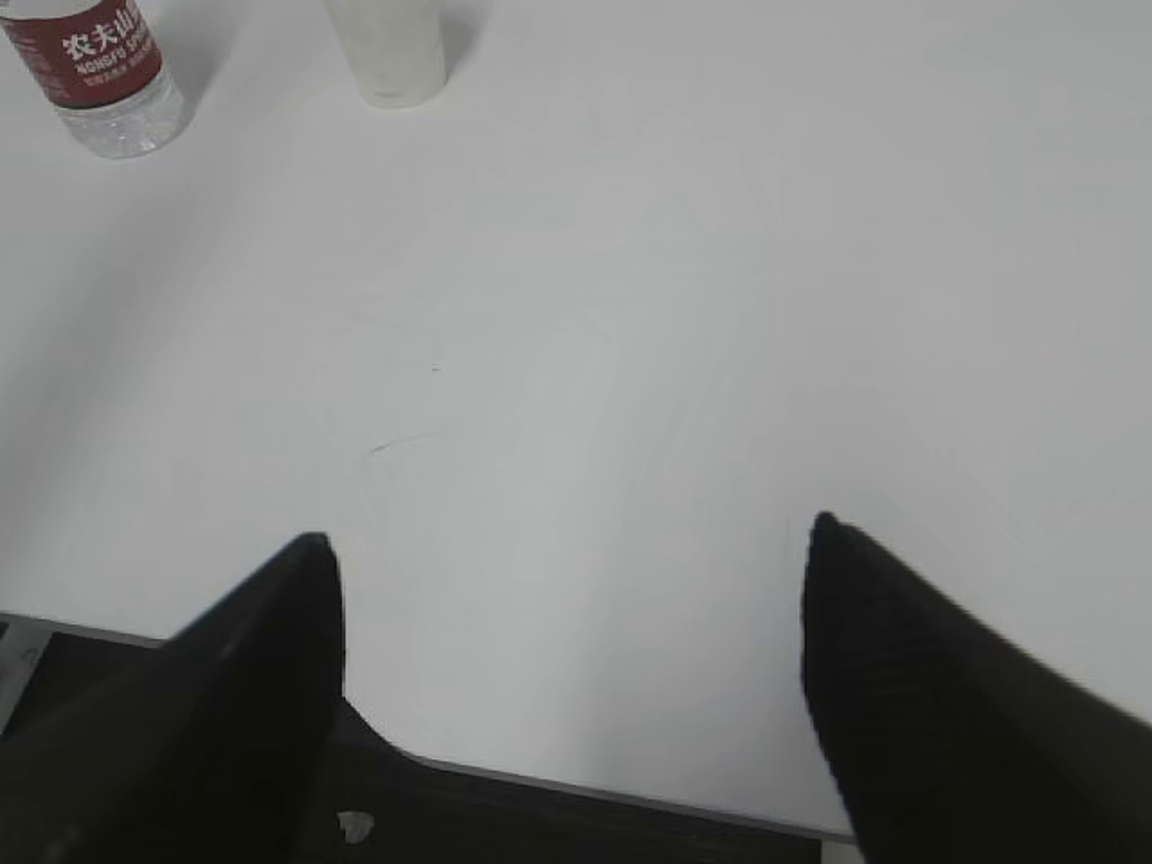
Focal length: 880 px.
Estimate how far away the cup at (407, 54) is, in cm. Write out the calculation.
Real span ≈ 5.7 cm
Edge pixels: (344, 54), (445, 54)
Apparent span = 445 − 344 = 101 px
Depth = focal length × real span ÷ apparent span = 880 × 5.7 ÷ 101 = 49.7 cm
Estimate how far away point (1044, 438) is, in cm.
37.5
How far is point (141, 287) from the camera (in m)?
0.45
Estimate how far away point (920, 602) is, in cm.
9.6
